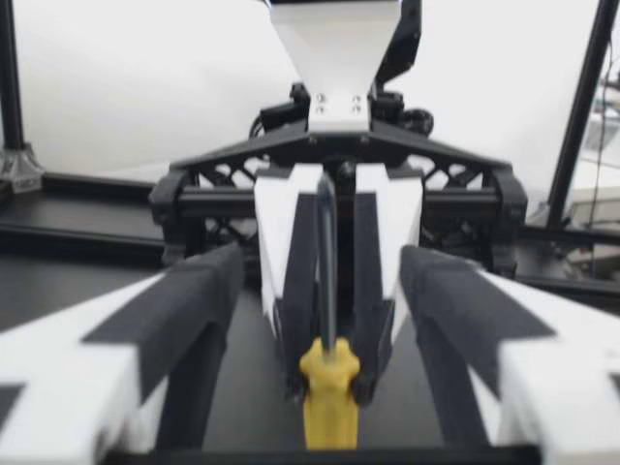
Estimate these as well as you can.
- how far between the point at (41, 251) and the point at (376, 417)
I need it in metres.
- 0.413 m.
- Camera-wise, the point at (102, 286) or the point at (142, 107), which is closer?
- The point at (102, 286).
- Compare the point at (139, 233) with the point at (265, 328): which one is closer to the camera?
- The point at (265, 328).
- Going by depth from the camera, is the point at (102, 142) the nearer one relative to the point at (376, 417)? True or false?
- False.
